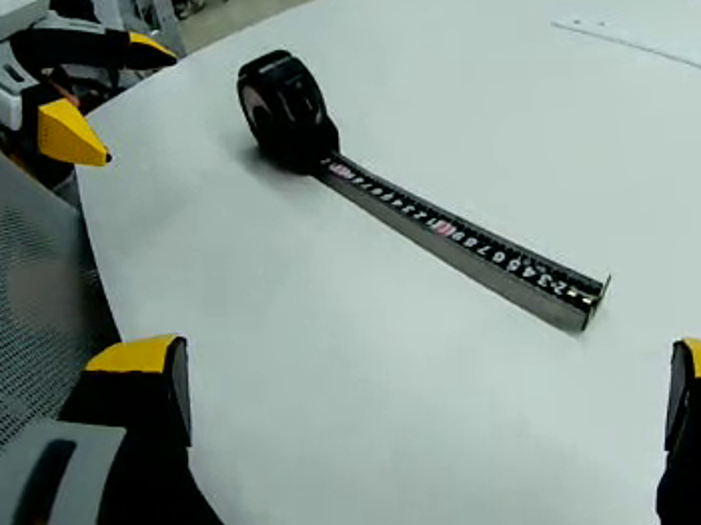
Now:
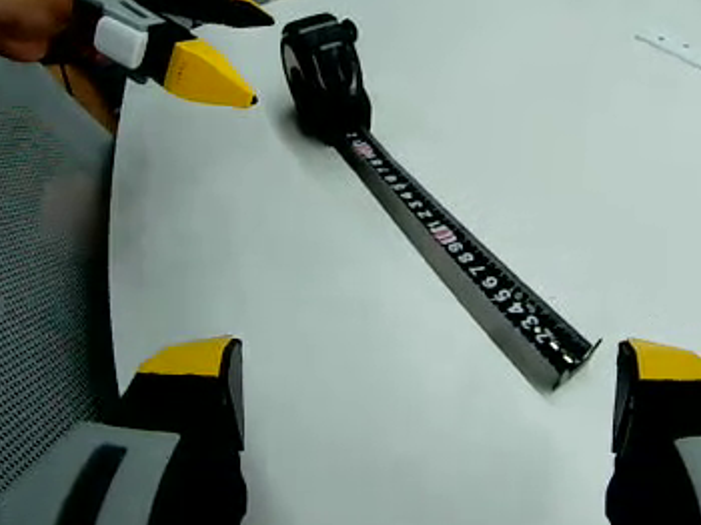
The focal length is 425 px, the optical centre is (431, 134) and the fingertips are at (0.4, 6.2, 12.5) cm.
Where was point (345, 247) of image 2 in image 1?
[342, 262]
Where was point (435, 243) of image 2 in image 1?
[439, 237]
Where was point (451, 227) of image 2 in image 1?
[448, 220]
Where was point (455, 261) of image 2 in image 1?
[463, 247]
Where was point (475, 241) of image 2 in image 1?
[473, 226]
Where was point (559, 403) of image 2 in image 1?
[588, 341]
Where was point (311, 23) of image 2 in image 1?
[268, 61]
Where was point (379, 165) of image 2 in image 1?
[361, 182]
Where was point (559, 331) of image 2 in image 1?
[572, 280]
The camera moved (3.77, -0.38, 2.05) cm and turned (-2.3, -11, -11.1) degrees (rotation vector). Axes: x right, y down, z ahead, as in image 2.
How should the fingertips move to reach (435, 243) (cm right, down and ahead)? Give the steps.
Same point in image 1: (439, 237)
Lens distortion: small
With the camera's turn undone = (439, 237) rotated by (2.3, 11, 11.1) degrees = (502, 228)
Parallax in x = 502 - 435 = 67 px
Pixels from centre = 502 - 431 = 71 px
Depth = (focal length * move right - pixels from centre * move ahead) / parallax = (425 * 3.77 - 71 * 2.05) / 67 = (1602.25 - 145.55) / 67 = 1456.7 / 67 = 21.7 cm
Right of the camera ≈ 0.2 cm
Down from the camera ≈ 5.7 cm
From the fingertips = (right, down, depth) - fingertips = (0.2, 5.7, 21.7) - (0.4, 6.2, 12.5) = (-0.2, -0.5, 9.2) cm
Between the fingers? no
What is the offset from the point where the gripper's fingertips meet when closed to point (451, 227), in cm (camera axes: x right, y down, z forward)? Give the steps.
Same point in image 1: (448, 220)
Lens distortion: small
With the camera's turn undone = (448, 220) rotated by (2.3, 11, 11.1) degrees = (515, 214)
Parallax in x = 515 - 451 = 64 px
Pixels from centre = 515 - 431 = 84 px
Depth = (focal length * move right - pixels from centre * move ahead) / parallax = (425 * 3.77 - 84 * 2.05) / 64 = (1602.25 - 172.2) / 64 = 1430.05 / 64 = 22.3 cm
Right of the camera = (x - centre x) * depth / focal length = (451 - 431) * 22.3 / 425 = 1.0 cm
Down from the camera = (y - centre y) * depth / focal length = (227 - 134) * 22.3 / 425 = 4.9 cm
From the fingertips = (right, down, depth) - fingertips = (1.0, 4.9, 22.3) - (0.4, 6.2, 12.5) = (0.6, -1.3, 9.8) cm
Between the fingers? no
